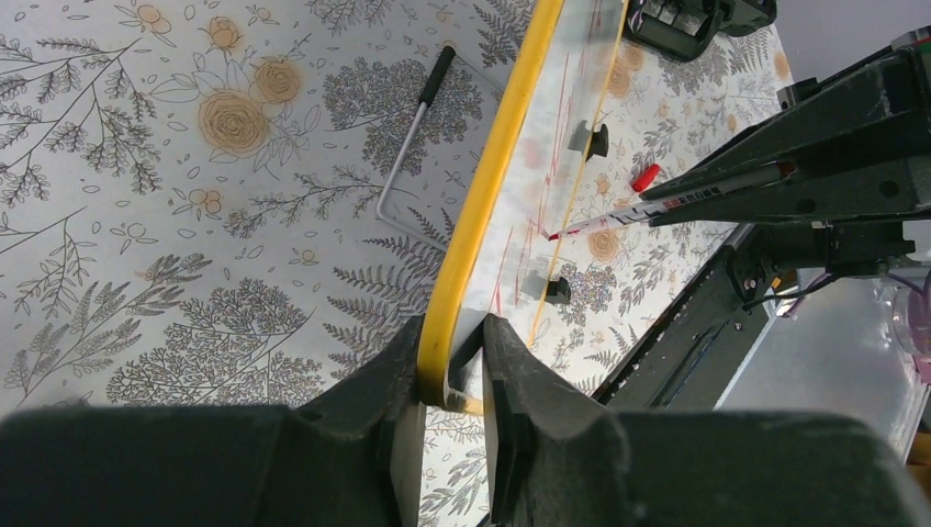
Operator: If the black handle at pixel <447, 54> is going to bump into the marker at pixel <645, 211> by moving sideways, it has to move which way in the picture, right or left?
Robot: right
Operator: Pick the item nearer the photo's left edge: the marker at pixel <645, 211> or the black handle at pixel <447, 54>?
Robot: the black handle
